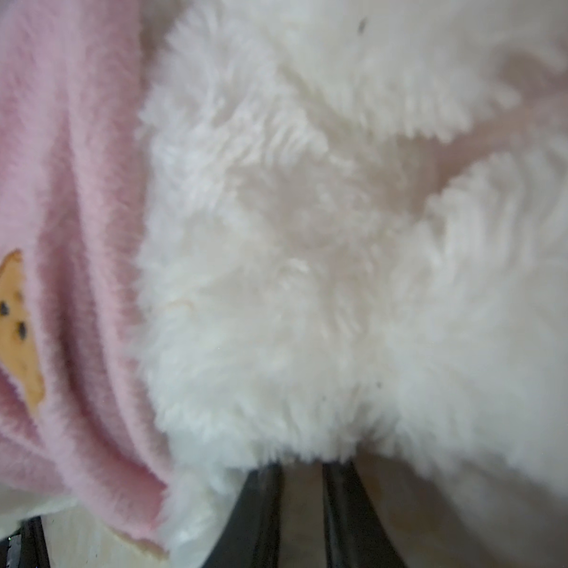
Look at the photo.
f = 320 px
Hey, is the hand aimed at the pink fleece hoodie at (33, 91) to within about 5 cm? Return a boolean.
False

remaining fingertip advance to the pink fleece hoodie at (33, 91) (centimetres)?
About 3.7 cm, forward only.

